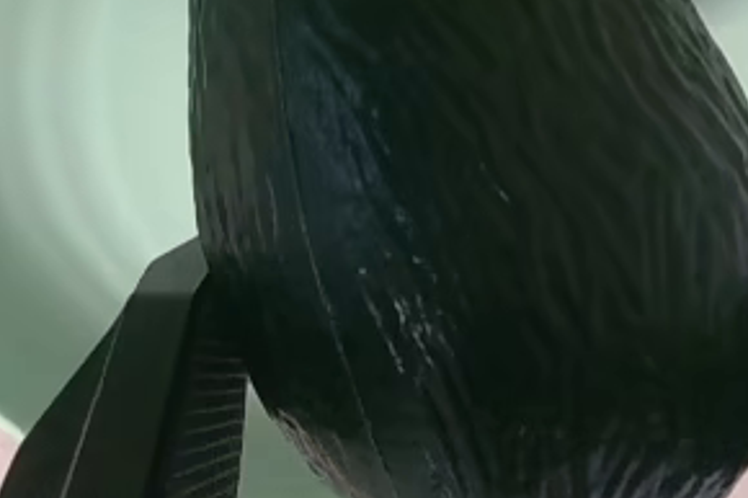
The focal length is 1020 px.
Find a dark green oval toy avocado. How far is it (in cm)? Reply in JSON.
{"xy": [493, 230], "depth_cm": 8.5}
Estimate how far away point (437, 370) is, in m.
0.088
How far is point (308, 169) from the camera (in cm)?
8.8
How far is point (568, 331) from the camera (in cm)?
8.7
